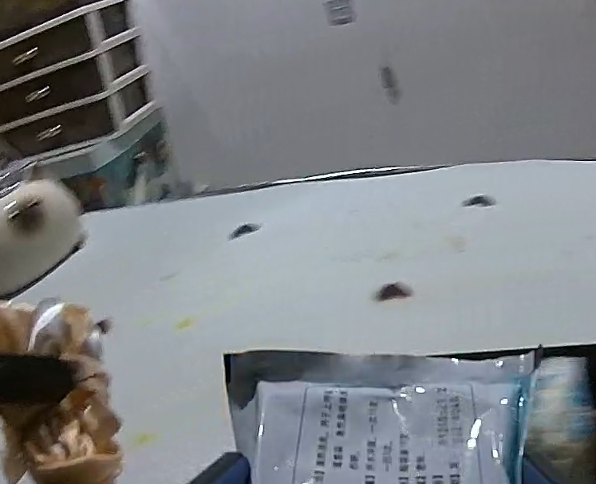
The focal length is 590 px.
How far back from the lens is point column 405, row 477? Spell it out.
Five inches
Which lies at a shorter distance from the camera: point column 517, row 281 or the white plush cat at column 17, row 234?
Point column 517, row 281
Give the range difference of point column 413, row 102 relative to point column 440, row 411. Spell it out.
Forty-four inches
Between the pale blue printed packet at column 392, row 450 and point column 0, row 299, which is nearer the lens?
The pale blue printed packet at column 392, row 450
